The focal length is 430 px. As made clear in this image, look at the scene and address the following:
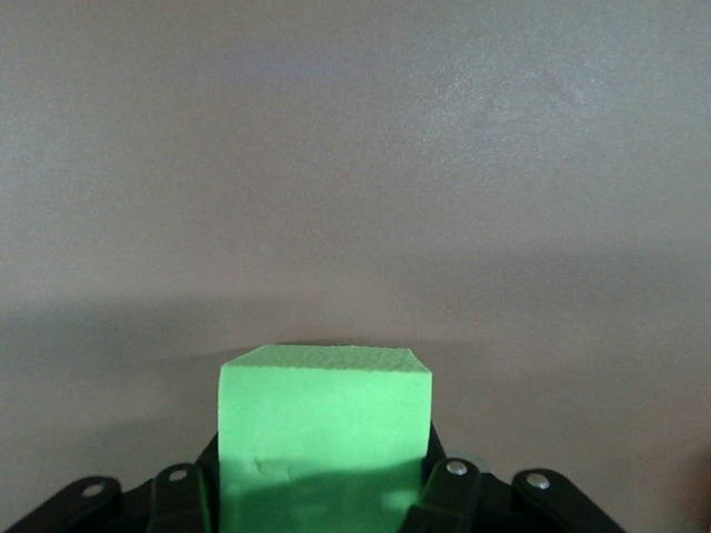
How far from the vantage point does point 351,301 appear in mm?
183

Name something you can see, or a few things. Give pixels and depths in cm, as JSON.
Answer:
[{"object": "green block", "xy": [323, 434], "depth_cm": 11.3}]

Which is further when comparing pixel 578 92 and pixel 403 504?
pixel 578 92

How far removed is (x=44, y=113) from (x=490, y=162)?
0.590ft

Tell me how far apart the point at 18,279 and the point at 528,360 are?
0.723ft

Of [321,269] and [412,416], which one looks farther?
[321,269]

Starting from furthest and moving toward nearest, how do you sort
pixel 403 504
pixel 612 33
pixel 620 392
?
pixel 620 392 → pixel 612 33 → pixel 403 504

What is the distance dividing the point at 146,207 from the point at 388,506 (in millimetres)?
143

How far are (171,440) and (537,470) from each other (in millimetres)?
152

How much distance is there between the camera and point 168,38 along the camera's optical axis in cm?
16.6

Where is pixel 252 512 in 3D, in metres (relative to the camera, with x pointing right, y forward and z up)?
(-0.028, 0.112, -0.064)

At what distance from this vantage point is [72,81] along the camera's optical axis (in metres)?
0.167

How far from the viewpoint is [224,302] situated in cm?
18.2

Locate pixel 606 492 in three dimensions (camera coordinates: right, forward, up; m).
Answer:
(0.117, 0.202, -0.106)

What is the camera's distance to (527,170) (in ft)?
0.589

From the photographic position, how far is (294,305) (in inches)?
7.19

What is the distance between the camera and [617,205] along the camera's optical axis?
0.183m

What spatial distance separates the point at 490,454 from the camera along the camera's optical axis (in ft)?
0.644
